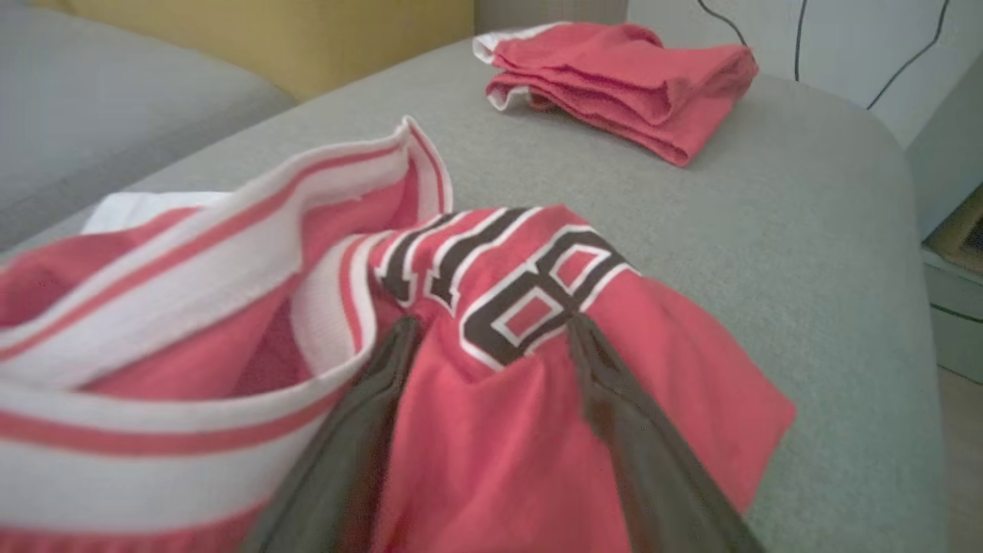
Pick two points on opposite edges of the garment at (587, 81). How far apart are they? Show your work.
Real size ≈ 17.3 cm
Opposite edges: (483, 61), (730, 109)
Size in pixels = √((730 − 483)² + (109 − 61)²) = 252 px
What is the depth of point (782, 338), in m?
0.166
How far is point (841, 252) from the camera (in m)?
0.209
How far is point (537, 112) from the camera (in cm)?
27.9
